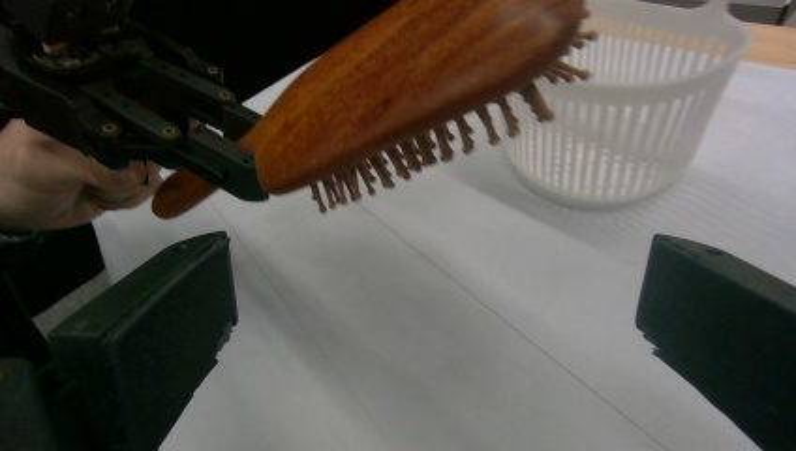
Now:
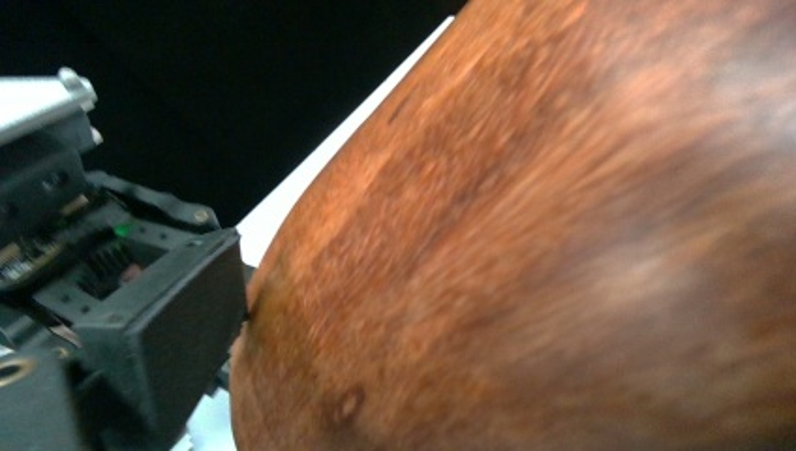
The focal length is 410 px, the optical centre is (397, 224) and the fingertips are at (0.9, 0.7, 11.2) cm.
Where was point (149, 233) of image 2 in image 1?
[170, 70]
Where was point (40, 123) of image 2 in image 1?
out of view
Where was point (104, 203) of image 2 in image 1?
[135, 37]
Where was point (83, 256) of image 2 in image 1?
[112, 73]
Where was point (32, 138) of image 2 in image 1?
out of view
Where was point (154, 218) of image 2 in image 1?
[174, 62]
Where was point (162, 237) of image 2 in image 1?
[181, 76]
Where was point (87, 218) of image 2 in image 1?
[123, 43]
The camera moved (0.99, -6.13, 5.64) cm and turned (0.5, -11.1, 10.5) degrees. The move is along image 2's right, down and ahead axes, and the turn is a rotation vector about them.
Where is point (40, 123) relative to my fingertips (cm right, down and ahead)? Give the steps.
Same point in image 1: out of view, so can't triangulate
Estimated depth ~ 13.3 cm
Right of the camera = (x - centre x) * depth / focal length = (40 - 397) * 13.3 / 410 = -11.6 cm
Down from the camera = (y - centre y) * depth / focal length = (123 - 224) * 13.3 / 410 = -3.3 cm
Offset = (right, down, depth) - fingertips = (-11.6, -3.3, 13.3) - (0.9, 0.7, 11.2) = (-12.5, -4.0, 2.1) cm
Would the fingertips close on that exact spot? no
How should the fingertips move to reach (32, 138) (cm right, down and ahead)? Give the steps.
Same point in image 1: out of view, so can't triangulate
Estimated depth ~ 13.8 cm
Right of the camera ~ -12.4 cm
Down from the camera ~ -3.0 cm
Offset = (right, down, depth) - fingertips = (-12.4, -3.0, 13.8) - (0.9, 0.7, 11.2) = (-13.3, -3.7, 2.6) cm
Would the fingertips close on that exact spot? no
